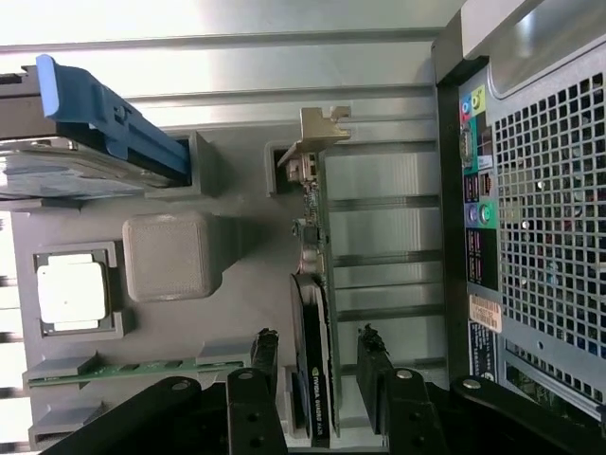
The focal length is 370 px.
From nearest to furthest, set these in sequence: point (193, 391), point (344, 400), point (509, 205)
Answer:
point (193, 391)
point (509, 205)
point (344, 400)

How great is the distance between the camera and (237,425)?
0.261ft

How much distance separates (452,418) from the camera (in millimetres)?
94

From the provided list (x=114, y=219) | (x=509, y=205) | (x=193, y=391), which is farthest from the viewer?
(x=114, y=219)

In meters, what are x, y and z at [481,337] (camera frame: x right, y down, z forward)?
(0.122, 0.072, 0.252)

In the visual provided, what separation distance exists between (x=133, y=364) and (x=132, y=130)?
181mm

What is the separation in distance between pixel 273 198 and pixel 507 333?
6.51 inches

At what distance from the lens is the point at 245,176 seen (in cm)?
25.8

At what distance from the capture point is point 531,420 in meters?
0.081

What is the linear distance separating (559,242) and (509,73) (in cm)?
9.2

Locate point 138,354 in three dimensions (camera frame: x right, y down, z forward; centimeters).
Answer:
(-11.3, 8.5, 25.7)

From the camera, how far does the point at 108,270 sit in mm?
243

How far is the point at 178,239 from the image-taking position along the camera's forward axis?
11.8 cm

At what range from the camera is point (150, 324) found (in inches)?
10.10

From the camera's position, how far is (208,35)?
0.260 metres

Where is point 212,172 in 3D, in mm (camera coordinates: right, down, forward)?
(-58, -38, 243)

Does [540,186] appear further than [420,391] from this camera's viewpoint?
Yes

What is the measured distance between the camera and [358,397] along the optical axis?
271mm

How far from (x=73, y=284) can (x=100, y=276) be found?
0.061 feet

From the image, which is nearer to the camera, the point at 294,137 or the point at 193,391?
the point at 193,391

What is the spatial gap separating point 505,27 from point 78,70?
18.4 cm

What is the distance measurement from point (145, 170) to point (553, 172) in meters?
0.182
